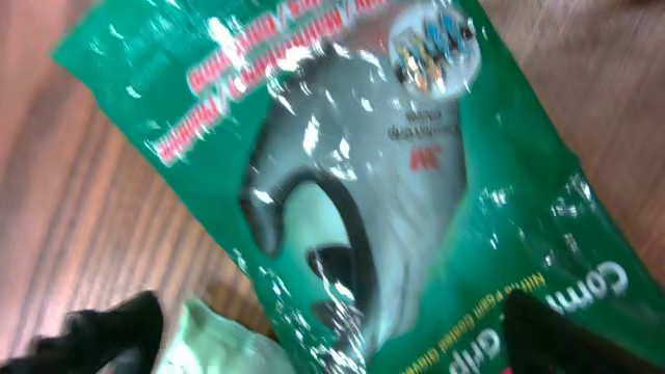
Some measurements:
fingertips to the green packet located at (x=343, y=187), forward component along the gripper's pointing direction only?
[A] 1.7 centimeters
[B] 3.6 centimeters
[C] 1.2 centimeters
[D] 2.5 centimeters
[B]
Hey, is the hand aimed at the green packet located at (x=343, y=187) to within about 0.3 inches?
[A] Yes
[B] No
[B]
